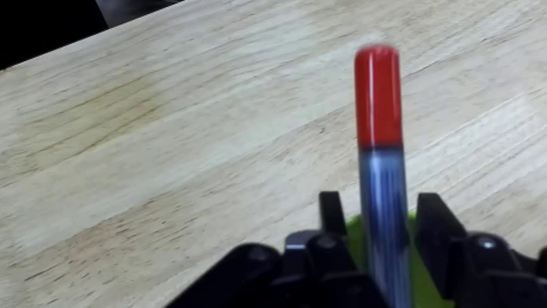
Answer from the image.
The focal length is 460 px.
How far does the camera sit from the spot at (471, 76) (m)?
0.330 m

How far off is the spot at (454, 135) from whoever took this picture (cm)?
30.9 cm

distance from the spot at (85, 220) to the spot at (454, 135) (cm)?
24.5 cm

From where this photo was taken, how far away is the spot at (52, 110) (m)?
0.320 m

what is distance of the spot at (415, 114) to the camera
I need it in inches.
12.5 in

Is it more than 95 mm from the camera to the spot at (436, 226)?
Yes

